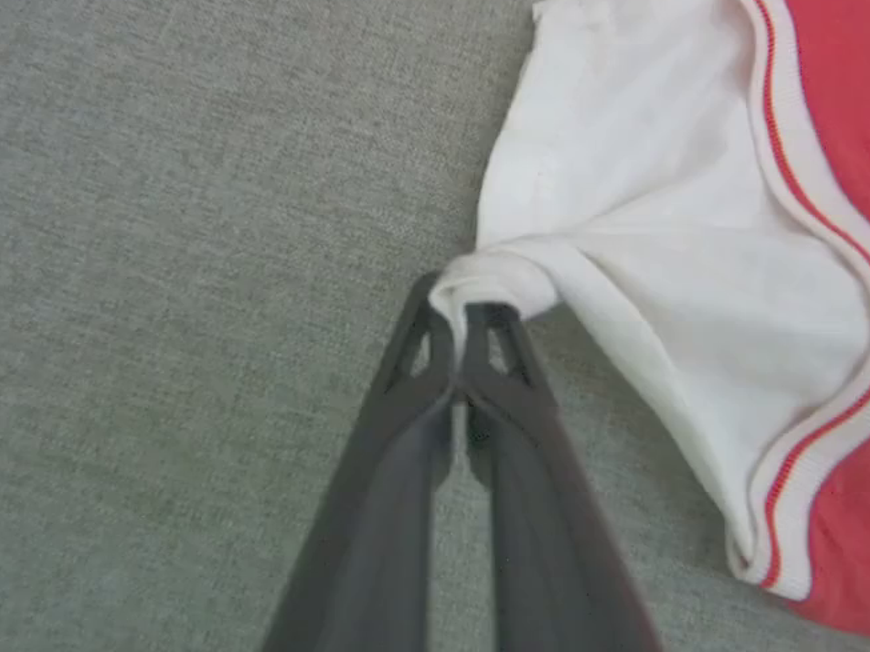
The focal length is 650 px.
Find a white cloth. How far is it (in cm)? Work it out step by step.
Position in the image: (634, 226)
Edge pixels: (515, 98), (853, 371)
Span in the image = sqrt((853 - 515)^2 + (371 - 98)^2) = 434 px
Physical span: about 9.5 cm
Distance from the camera = focal length * physical span / span in the image = 650 * 9.5 / 434 = 14.2 cm
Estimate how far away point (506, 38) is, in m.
0.159
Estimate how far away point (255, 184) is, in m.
0.137
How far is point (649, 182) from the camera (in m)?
0.151
